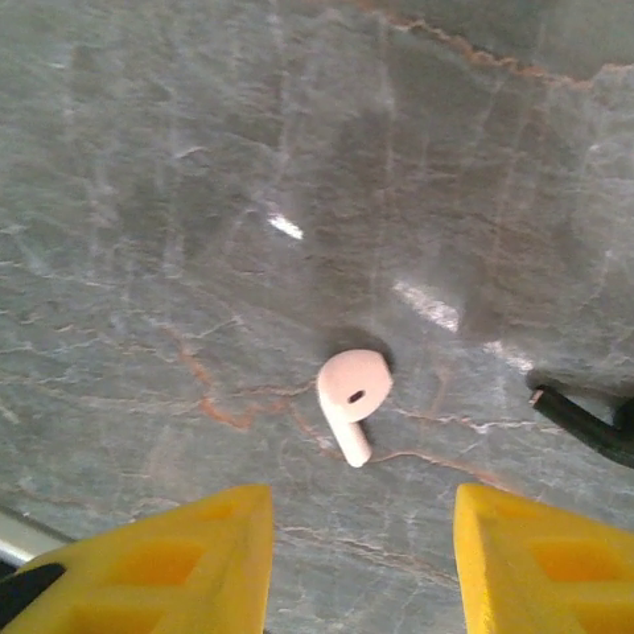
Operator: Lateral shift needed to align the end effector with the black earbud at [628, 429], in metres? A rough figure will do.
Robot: right by 0.05 metres
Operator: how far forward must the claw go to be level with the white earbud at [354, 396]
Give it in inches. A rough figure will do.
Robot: approximately 1 inch
